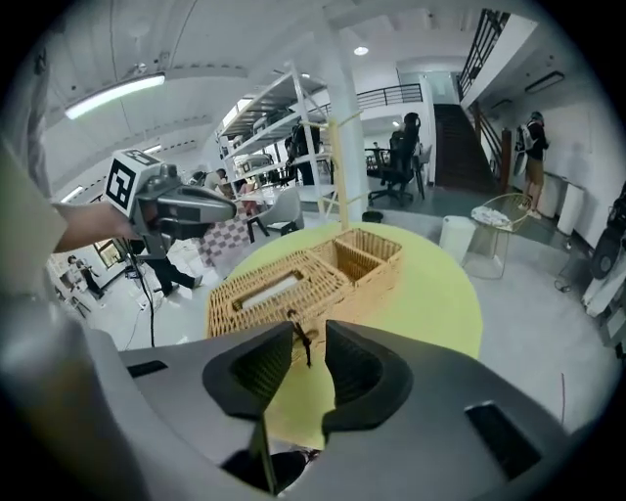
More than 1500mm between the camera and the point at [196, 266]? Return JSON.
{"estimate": true}
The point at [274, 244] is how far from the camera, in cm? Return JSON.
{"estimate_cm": 52.3}
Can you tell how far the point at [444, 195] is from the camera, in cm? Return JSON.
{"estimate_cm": 181.6}
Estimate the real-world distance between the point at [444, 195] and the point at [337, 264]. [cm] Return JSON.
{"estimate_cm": 270.8}
